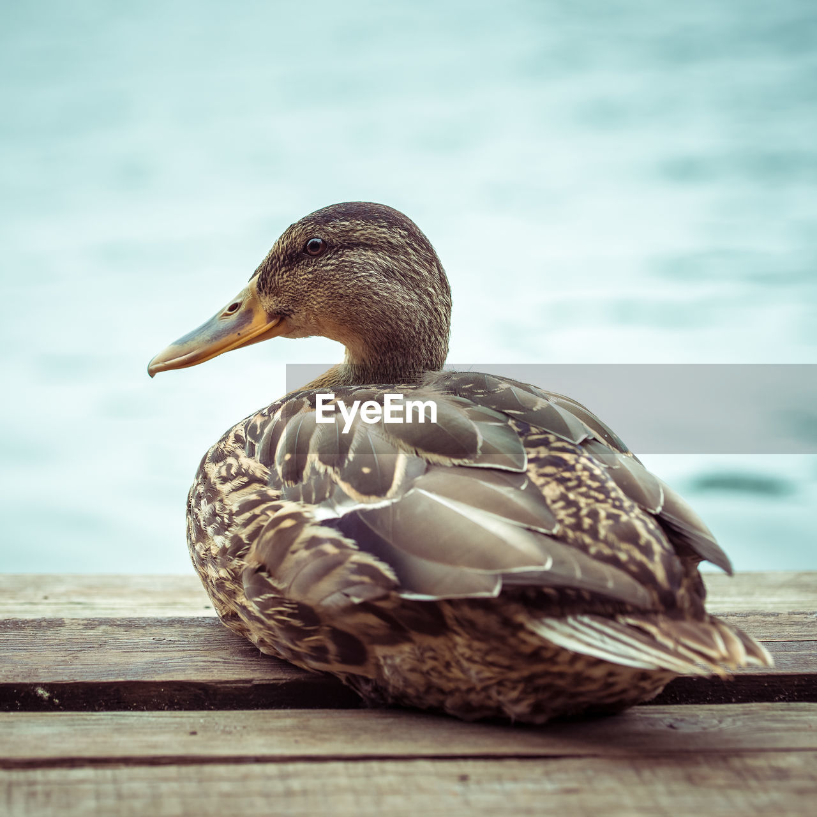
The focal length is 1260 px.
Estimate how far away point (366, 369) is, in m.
0.701
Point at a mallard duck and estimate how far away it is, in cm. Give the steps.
Position in the image: (437, 505)
Edge pixels: (212, 320), (662, 687)
Apparent span = √((662 - 212)² + (687 - 320)²) = 581 px
Actual span ≈ 23.0 cm
Distance = focal length × actual span / apparent span = 1260 × 23.0 / 581 = 49.9 cm
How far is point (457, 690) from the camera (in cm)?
49.4
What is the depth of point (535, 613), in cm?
45.4
